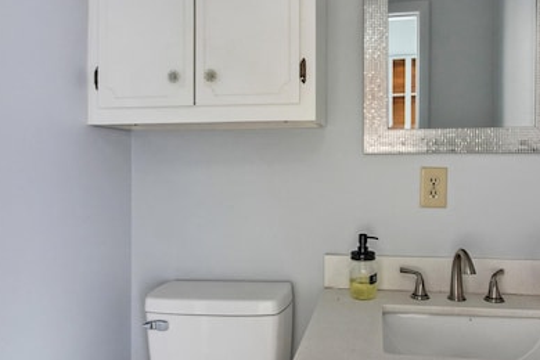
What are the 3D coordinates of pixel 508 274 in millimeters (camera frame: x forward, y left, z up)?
(1094, -742, -294)

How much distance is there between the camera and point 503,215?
1115 mm

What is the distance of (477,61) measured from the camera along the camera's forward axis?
1112 mm

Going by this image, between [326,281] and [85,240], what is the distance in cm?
74

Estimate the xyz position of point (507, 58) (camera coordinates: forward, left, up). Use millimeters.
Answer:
(1088, -746, 380)

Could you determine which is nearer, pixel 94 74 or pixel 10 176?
pixel 10 176

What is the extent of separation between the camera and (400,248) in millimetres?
1200

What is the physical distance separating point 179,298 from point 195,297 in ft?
0.16

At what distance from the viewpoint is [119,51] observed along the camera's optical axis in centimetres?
115

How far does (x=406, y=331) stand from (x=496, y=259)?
38cm

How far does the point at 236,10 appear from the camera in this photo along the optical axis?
105 centimetres

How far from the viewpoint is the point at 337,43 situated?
1236 millimetres

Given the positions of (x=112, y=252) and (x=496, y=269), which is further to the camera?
(x=112, y=252)

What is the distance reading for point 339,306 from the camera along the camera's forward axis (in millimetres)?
1075

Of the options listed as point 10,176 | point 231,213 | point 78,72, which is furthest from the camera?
point 231,213

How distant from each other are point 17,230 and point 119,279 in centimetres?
47

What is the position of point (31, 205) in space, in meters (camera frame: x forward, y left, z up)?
(1.02, 0.56, -0.06)

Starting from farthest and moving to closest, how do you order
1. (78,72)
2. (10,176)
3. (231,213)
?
(231,213)
(78,72)
(10,176)

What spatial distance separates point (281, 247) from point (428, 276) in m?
0.49

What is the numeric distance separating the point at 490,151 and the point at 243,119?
0.77 meters

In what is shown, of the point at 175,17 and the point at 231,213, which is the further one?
the point at 231,213

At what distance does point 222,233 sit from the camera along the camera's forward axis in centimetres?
137

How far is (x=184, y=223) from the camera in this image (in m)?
1.40
